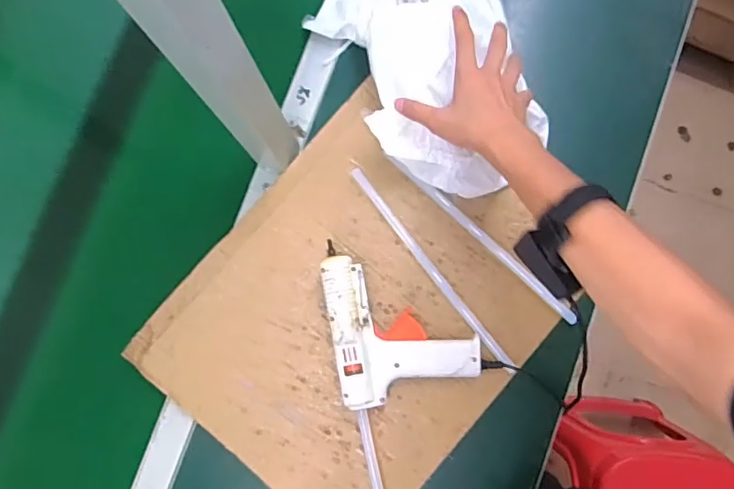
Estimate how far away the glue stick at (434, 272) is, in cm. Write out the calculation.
Opposite edges: (352, 169), (511, 370)
Physical span ≈ 30.0 cm
Span in pixels = √((511 - 352)² + (370 - 169)²) = 256 px
Focal length ≈ 530 px
Distance = focal length · physical span / span in pixels = 530 · 30.0 / 256 = 62.1 cm
